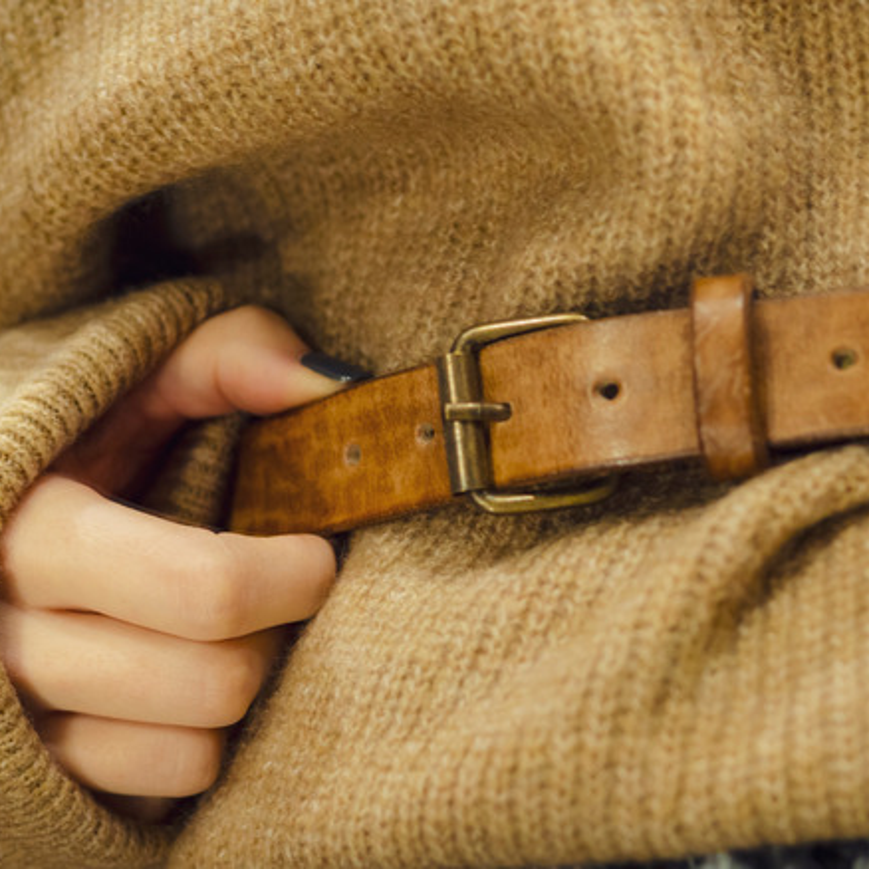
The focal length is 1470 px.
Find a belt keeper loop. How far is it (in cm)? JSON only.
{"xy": [727, 377], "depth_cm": 29.0}
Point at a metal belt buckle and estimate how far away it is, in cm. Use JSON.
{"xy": [487, 413], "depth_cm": 31.5}
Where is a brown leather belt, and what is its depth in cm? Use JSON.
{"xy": [635, 399], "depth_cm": 30.2}
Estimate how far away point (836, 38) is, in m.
0.31
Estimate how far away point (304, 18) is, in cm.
31.8
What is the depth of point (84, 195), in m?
0.35
